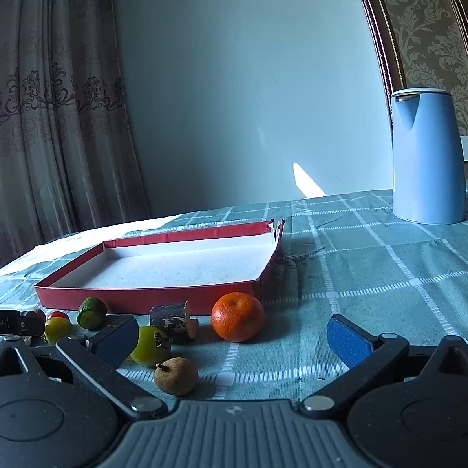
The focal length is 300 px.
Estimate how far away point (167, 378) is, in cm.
17.5
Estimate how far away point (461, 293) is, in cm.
21.3
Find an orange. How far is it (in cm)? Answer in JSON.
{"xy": [237, 318], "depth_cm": 22.6}
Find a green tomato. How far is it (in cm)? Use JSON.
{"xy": [152, 350], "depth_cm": 20.8}
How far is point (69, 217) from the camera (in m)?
1.073
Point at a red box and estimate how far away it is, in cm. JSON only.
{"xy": [196, 266], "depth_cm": 40.0}
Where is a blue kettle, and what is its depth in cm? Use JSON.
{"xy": [429, 174], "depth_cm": 38.6}
